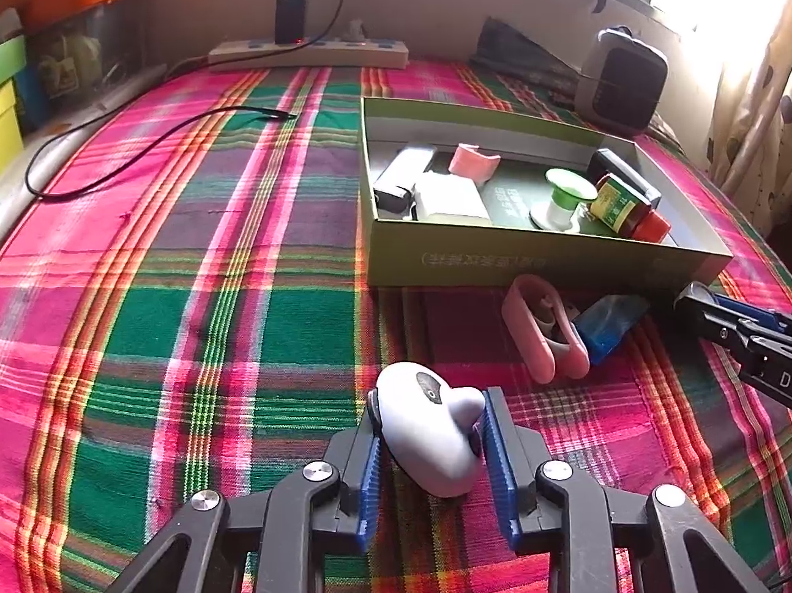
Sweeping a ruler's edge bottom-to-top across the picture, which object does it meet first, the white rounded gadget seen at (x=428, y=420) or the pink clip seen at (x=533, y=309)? The white rounded gadget
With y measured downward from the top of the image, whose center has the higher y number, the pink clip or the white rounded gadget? The white rounded gadget
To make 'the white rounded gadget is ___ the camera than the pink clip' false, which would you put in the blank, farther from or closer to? Farther from
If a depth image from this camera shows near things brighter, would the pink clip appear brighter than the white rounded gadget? No
